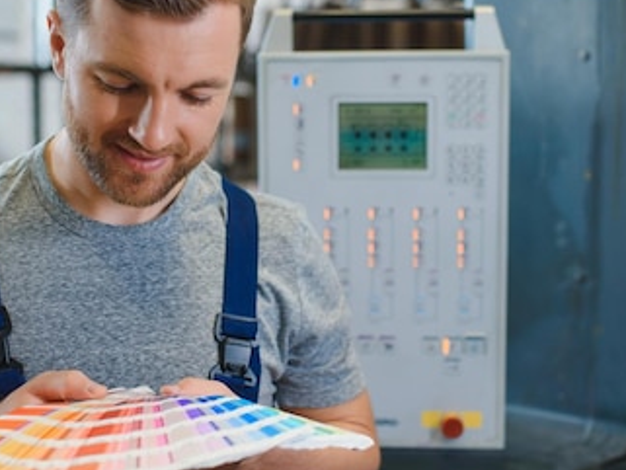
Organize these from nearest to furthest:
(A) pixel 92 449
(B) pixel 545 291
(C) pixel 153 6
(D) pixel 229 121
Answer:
(A) pixel 92 449 → (C) pixel 153 6 → (B) pixel 545 291 → (D) pixel 229 121

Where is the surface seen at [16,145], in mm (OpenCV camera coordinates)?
(-2570, -778, 9329)

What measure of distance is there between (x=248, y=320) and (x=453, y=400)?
60cm

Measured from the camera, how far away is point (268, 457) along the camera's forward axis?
3.58ft

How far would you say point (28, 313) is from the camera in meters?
1.08

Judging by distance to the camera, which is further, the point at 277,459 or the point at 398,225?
the point at 398,225

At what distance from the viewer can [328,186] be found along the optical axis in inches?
63.8

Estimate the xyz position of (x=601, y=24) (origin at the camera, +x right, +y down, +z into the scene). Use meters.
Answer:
(0.47, -0.34, 1.79)

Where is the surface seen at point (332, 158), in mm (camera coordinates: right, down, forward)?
(29, -113, 1620)

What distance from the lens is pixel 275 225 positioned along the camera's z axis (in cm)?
120

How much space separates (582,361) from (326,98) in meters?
0.64

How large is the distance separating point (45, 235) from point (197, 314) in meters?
0.18

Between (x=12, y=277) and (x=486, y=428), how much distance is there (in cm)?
81

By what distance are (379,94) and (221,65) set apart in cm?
58

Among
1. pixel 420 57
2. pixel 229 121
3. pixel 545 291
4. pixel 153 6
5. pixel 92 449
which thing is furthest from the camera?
pixel 229 121

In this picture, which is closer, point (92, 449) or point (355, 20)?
point (92, 449)

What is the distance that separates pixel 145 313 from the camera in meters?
1.11

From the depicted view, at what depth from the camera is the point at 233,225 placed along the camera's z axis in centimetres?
115

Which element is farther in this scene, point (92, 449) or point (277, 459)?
point (277, 459)

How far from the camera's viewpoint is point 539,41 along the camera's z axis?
6.18ft

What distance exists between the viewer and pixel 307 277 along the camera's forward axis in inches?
47.8

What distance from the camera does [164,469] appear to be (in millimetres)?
811

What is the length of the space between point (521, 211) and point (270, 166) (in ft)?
1.72
